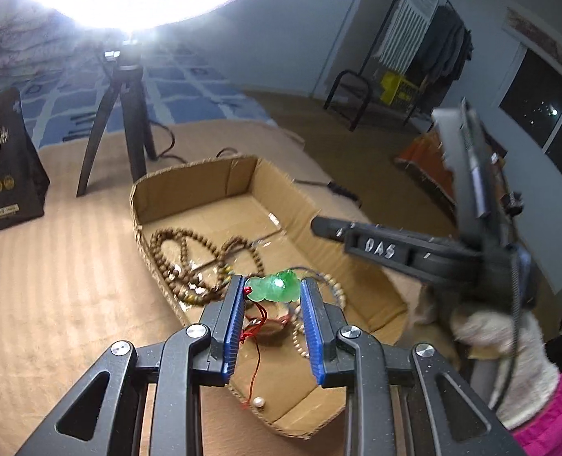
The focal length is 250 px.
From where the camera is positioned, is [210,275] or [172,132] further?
[172,132]

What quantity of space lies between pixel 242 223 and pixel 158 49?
112.3 cm

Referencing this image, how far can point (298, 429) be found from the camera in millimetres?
134

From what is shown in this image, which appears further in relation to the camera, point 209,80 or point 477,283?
point 209,80

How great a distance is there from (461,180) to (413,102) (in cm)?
243.5

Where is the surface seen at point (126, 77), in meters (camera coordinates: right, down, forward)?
(-0.147, -0.143, 0.174)

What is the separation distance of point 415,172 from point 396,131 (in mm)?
978

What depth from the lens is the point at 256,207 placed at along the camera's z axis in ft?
1.073

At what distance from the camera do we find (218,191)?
0.307 m

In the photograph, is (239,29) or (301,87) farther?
(301,87)

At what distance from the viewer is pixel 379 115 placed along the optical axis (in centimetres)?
234.2

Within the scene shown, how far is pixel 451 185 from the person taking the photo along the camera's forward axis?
4.091 feet

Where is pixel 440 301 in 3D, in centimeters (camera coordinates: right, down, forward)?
(10.1, 4.7, 13.1)

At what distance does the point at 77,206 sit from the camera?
237mm

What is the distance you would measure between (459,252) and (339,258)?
0.573 ft

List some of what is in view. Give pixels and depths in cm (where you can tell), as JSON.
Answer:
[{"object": "cardboard box", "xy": [307, 212]}, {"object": "beige blanket", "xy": [46, 289]}, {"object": "loose pearl", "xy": [258, 402], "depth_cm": 17.1}, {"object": "green jade pendant", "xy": [275, 287], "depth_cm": 12.0}, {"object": "black tripod", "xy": [133, 118], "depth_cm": 20.1}]

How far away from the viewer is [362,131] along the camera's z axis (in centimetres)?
176.6

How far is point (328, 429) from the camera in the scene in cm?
17.5
